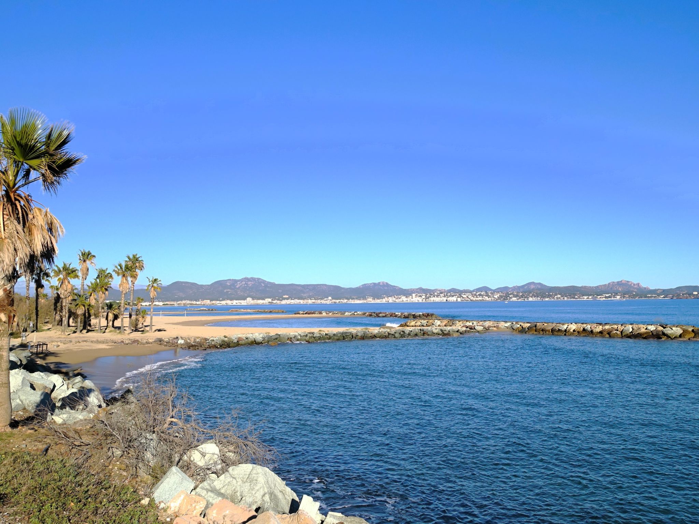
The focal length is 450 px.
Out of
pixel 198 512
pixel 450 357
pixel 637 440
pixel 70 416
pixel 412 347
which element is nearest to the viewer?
pixel 198 512

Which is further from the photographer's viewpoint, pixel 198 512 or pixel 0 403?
pixel 0 403

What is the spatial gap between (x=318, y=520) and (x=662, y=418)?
726 inches

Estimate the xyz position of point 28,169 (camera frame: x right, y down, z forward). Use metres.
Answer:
(-8.28, -2.39, 11.48)

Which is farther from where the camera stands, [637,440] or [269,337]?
[269,337]

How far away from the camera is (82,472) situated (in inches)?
348

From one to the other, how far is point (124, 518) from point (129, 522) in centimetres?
12

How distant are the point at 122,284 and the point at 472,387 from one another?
47.8 metres

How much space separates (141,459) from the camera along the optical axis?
9.94 m

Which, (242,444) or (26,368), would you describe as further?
(26,368)

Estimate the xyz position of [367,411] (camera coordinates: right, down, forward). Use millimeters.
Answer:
(858, 7325, 21734)

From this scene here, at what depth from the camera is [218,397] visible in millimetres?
24516

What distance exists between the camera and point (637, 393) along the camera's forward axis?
25.7 meters

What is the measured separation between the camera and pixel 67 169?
12211mm

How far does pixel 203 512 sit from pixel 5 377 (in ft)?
21.3

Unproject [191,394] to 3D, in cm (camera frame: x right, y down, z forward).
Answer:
(-903, 757, 2547)

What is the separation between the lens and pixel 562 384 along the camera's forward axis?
28.7m

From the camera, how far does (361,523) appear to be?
999cm

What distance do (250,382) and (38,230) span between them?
20.1 meters

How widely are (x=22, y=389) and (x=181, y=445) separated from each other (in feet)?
22.8

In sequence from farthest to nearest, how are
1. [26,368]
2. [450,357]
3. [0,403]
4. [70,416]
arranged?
[450,357]
[26,368]
[70,416]
[0,403]

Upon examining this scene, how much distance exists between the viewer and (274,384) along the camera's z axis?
94.2 ft

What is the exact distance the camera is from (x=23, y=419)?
12.5m
